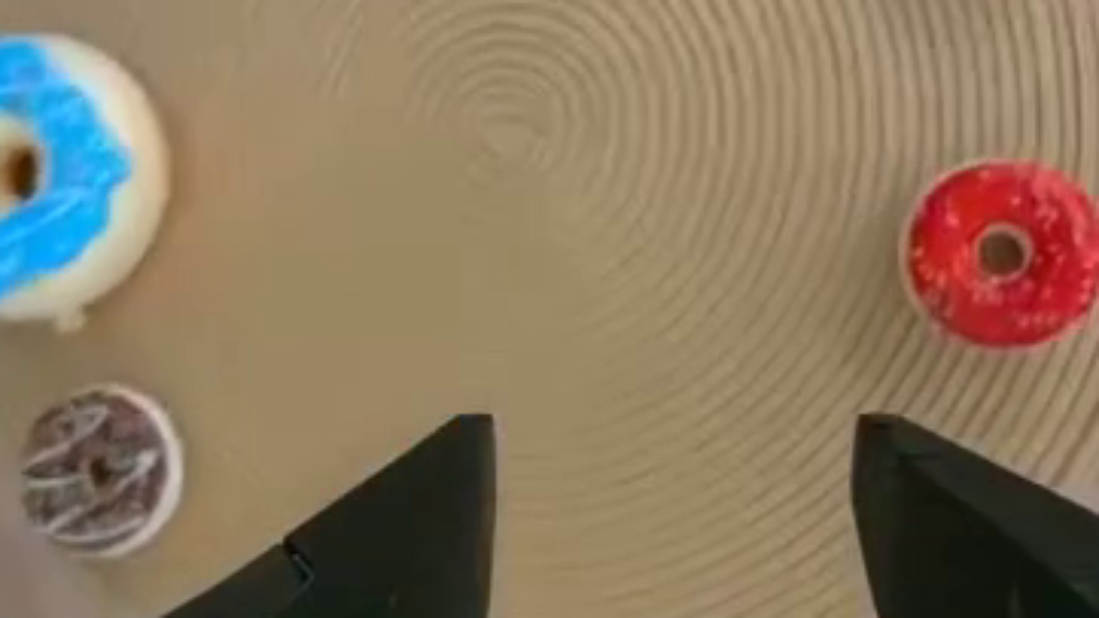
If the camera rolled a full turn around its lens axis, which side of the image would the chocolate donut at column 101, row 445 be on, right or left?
left
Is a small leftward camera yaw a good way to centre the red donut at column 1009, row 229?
no
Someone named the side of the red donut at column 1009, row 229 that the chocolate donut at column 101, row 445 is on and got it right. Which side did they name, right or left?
left
